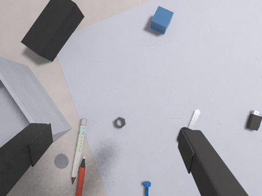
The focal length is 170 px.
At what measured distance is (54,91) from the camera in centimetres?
28.7

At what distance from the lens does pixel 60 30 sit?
0.26 meters

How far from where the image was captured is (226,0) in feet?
0.89

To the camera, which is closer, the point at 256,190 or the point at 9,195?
the point at 256,190

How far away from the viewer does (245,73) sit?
0.27 metres

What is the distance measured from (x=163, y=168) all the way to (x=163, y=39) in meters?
0.21

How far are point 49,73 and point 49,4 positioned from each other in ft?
0.35

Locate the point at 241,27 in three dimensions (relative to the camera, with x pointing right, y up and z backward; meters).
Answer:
(0.177, 0.112, -0.268)

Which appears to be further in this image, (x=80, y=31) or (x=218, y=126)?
(x=80, y=31)

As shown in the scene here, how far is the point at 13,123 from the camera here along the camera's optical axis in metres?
0.29

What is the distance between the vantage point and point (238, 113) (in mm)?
263

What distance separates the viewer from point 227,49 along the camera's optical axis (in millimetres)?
269

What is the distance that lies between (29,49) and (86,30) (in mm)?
106

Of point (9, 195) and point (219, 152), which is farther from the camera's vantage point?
point (9, 195)

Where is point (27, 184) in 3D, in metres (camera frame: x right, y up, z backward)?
(-0.174, -0.146, -0.284)

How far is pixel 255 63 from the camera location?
0.868ft

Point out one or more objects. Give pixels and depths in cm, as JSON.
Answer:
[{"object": "coin", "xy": [61, 161], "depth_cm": 27.9}, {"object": "plug", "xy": [254, 120], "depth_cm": 25.3}, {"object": "block", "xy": [161, 20], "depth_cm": 25.3}, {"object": "pencil", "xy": [78, 149], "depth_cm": 27.0}, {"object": "bolt", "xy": [147, 186], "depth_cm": 25.7}, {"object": "nut", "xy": [117, 124], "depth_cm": 26.9}]

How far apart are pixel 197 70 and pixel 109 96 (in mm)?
149
